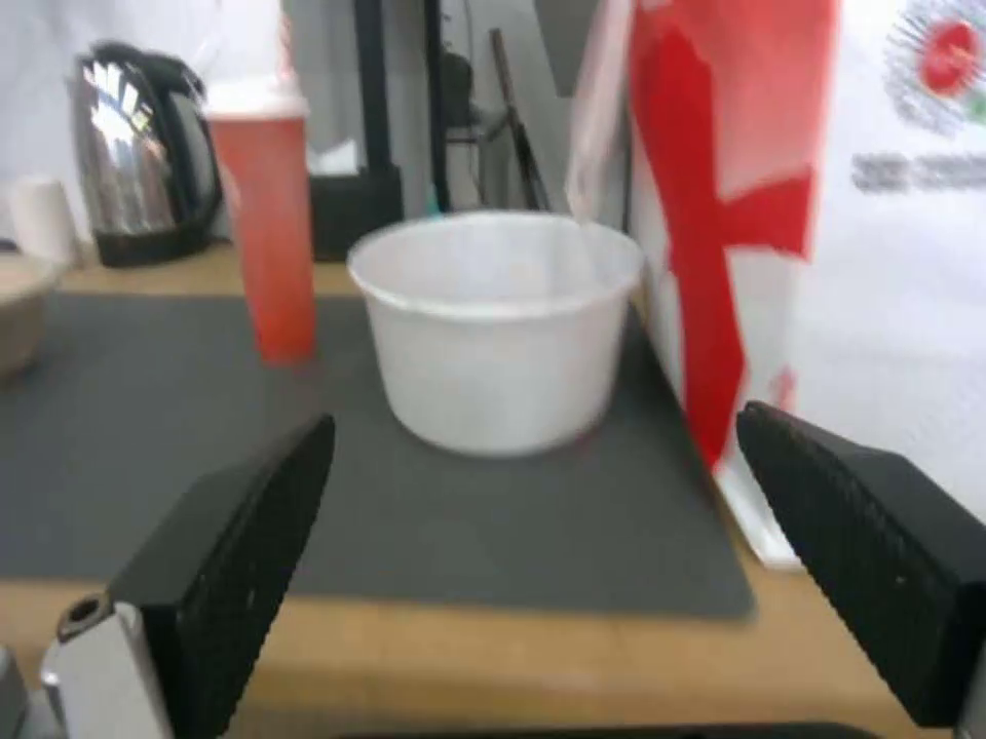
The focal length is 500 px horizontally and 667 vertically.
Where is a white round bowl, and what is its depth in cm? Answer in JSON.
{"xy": [497, 331], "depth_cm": 31.0}
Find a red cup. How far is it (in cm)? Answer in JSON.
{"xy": [266, 228], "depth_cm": 44.1}
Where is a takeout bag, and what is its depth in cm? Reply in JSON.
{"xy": [811, 236], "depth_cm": 22.9}
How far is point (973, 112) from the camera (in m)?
0.21
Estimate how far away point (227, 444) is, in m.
0.36
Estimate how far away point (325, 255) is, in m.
0.77
